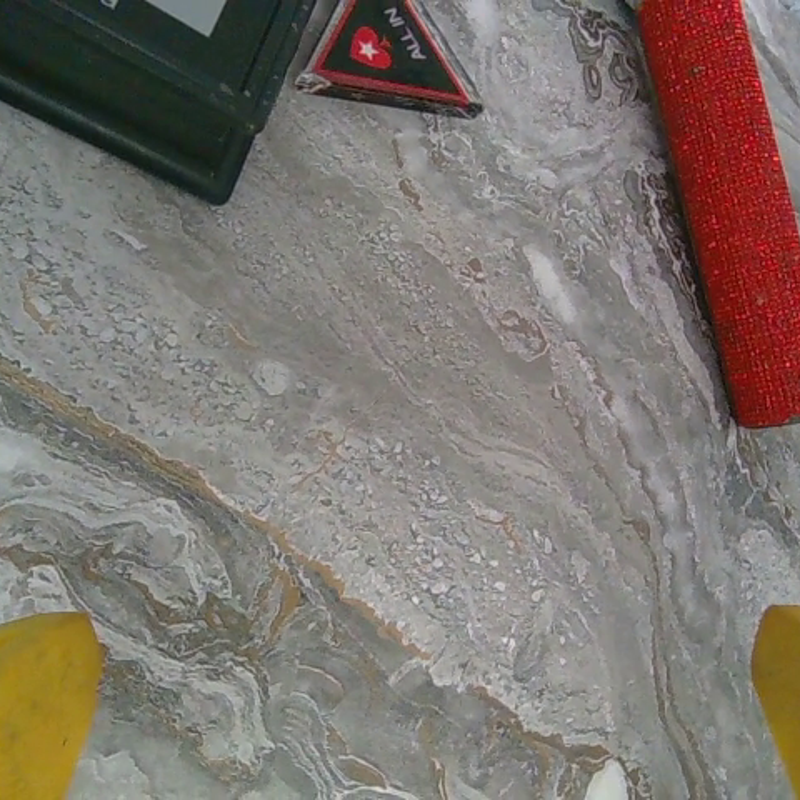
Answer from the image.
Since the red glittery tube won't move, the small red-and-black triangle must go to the right in the image to meet it.
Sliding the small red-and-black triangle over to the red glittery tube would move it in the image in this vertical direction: down.
